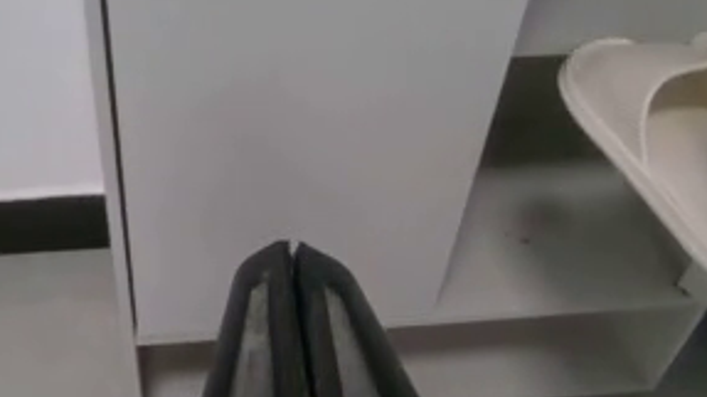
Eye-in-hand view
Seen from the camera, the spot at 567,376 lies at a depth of seventy-three centimetres.
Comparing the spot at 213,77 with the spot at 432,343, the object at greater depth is the spot at 432,343.
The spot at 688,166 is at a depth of forty-one centimetres.
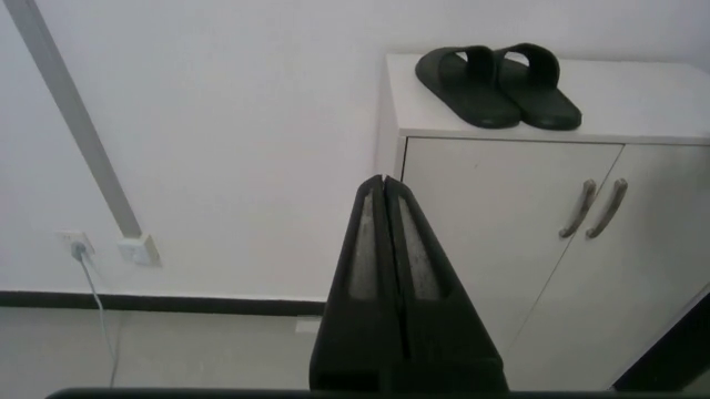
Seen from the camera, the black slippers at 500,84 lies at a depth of forty-one centimetres.
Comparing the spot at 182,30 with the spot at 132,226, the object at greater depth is the spot at 132,226.
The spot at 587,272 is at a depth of forty-eight centimetres.
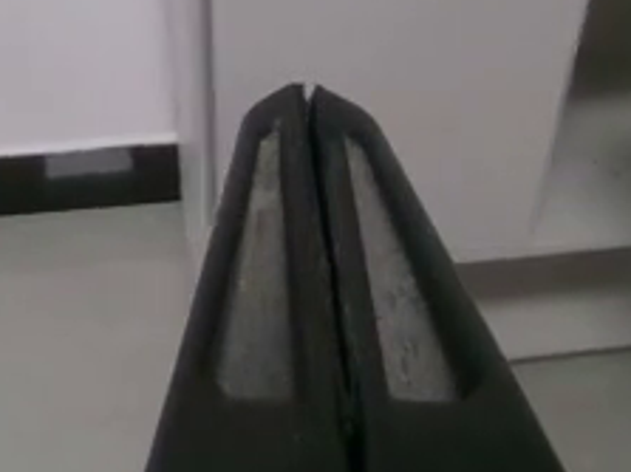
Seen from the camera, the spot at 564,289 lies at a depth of seventy-seven centimetres.
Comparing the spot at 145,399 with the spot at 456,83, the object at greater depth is the spot at 145,399.
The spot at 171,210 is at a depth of eighty-two centimetres.
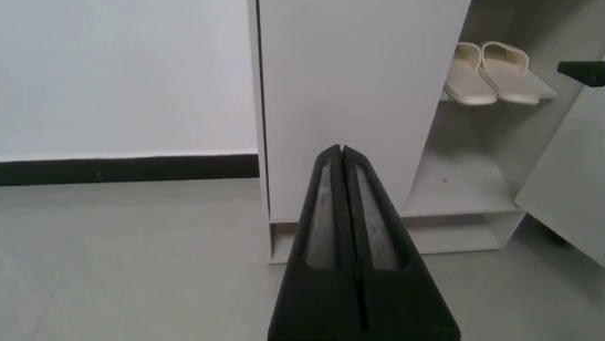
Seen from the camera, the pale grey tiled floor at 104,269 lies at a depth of sixty-three centimetres.
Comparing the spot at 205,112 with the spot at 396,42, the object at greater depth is the spot at 205,112.
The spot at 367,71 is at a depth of forty centimetres.
